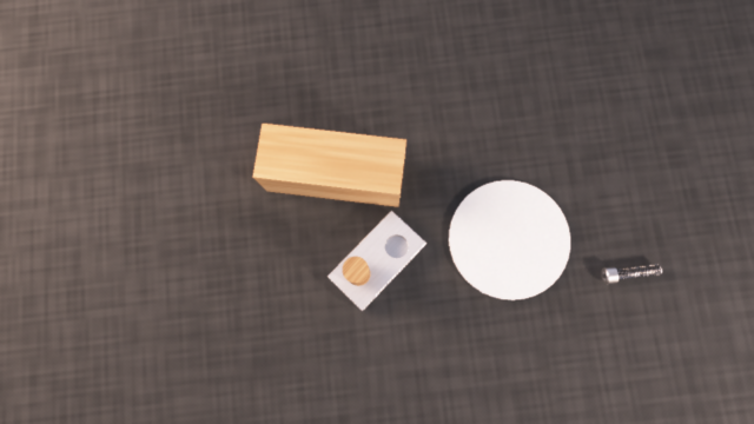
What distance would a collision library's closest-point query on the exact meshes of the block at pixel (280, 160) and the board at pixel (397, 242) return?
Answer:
About 0.6 centimeters
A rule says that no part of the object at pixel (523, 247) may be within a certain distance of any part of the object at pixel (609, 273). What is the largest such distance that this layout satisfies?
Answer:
About 2.6 centimeters
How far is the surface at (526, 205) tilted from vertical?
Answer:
About 90°
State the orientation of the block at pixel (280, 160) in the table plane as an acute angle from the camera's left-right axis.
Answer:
About 7°
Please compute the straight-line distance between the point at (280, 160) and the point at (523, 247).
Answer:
About 19.3 centimeters
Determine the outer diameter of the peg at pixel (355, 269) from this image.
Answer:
About 1.8 centimeters
